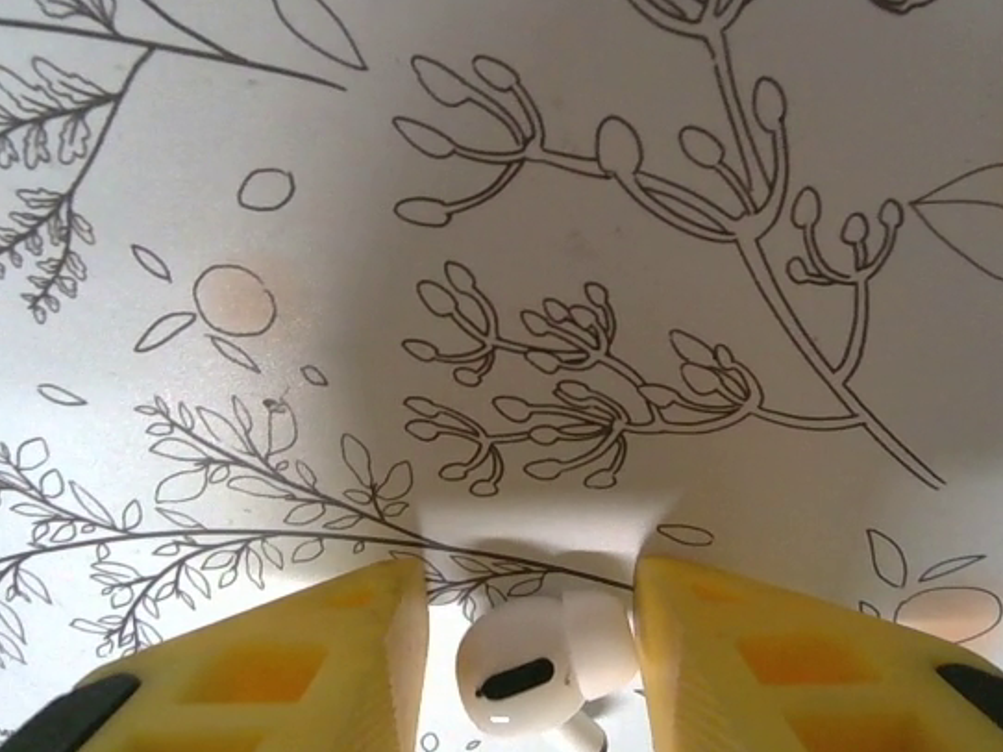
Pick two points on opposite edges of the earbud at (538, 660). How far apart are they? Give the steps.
Actual size ≈ 2.1 cm
Edges: (463, 639), (624, 686)
Size in the image = sqrt((624 - 463)^2 + (686 - 639)^2) = 168 px
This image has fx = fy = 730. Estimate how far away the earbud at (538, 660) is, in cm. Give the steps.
Distance = focal length * actual size / size in the image = 730 * 2.1 / 168 = 9.1 cm
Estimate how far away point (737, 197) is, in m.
0.068
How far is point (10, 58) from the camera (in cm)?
6.8
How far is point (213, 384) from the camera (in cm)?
8.3
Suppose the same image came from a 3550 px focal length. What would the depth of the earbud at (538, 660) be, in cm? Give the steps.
Distance = focal length * actual size / size in the image = 3550 * 2.1 / 168 = 44.4 cm
